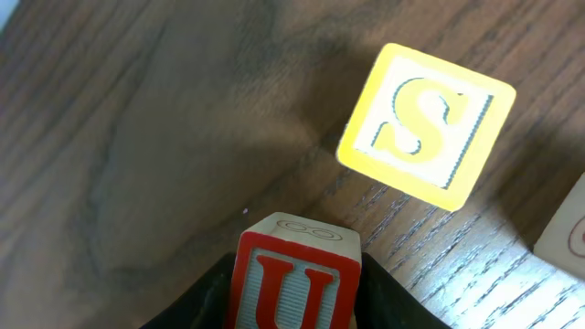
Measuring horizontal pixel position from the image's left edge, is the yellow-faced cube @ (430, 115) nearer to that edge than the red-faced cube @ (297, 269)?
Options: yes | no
no
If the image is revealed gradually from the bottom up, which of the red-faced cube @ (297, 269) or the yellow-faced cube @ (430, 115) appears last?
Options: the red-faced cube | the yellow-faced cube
the yellow-faced cube
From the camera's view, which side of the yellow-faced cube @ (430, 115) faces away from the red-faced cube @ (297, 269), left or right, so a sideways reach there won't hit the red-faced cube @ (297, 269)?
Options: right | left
right
